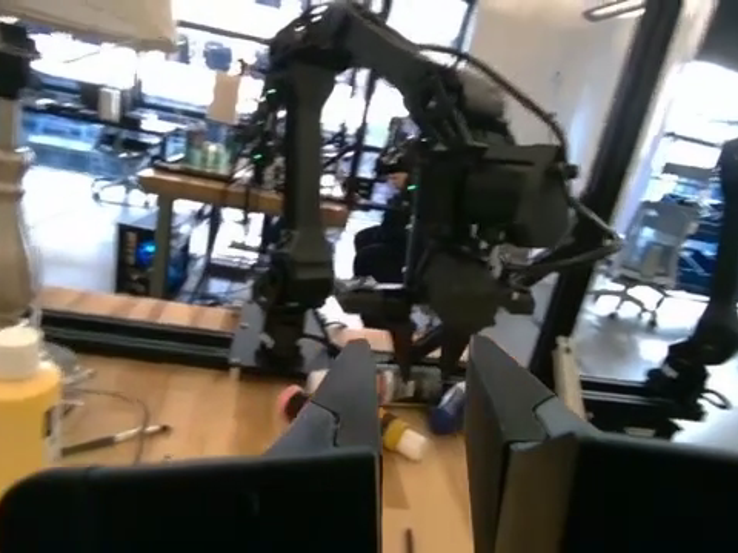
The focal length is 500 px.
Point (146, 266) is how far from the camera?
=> The camera sees point (146, 266) at a depth of 2.31 m.
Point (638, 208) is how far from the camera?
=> The camera sees point (638, 208) at a depth of 3.77 m.
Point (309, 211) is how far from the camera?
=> The camera sees point (309, 211) at a depth of 0.59 m.
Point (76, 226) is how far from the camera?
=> The camera sees point (76, 226) at a depth of 3.50 m.
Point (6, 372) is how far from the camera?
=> The camera sees point (6, 372) at a depth of 0.28 m.
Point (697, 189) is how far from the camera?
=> The camera sees point (697, 189) at a depth of 4.16 m.
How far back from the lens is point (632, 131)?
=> The camera is separated from point (632, 131) by 0.58 m.
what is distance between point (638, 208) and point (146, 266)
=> The straight-line distance between point (638, 208) and point (146, 266) is 3.43 m.
